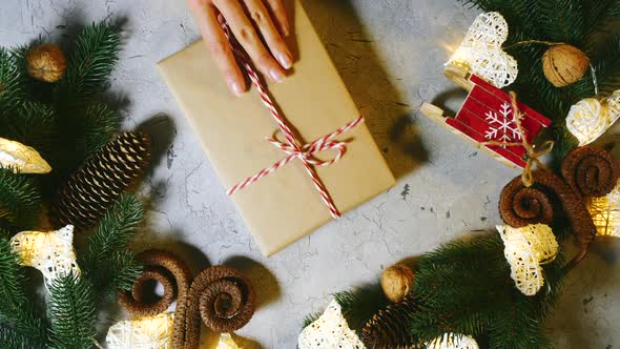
The distance from the camera to the large pine cone at (x=101, y=181) is 64 cm.
For the large pine cone at (x=101, y=181), the width is 4 cm.
The maximum extent of the large pine cone at (x=101, y=181) is roughly 11 cm.
The breadth of the white glowing ornament at (x=487, y=50) is about 6 cm.
